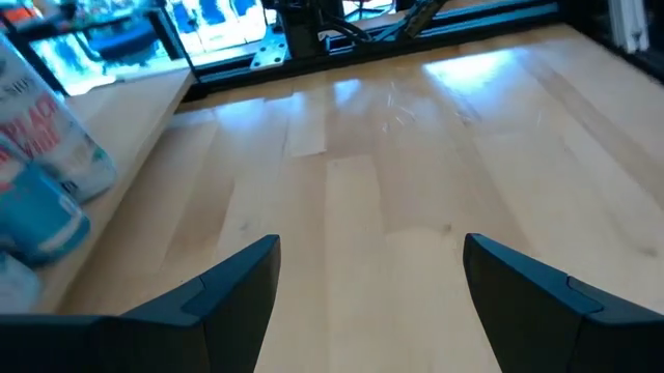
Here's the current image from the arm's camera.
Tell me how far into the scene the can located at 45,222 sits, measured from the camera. 22.4 cm.
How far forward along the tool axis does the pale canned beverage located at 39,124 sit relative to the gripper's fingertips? 13.1 cm.
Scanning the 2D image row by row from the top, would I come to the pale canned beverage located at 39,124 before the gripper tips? Yes.
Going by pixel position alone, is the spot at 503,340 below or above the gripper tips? Below.
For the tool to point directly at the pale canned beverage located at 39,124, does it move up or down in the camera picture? Up.
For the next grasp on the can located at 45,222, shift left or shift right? Left.
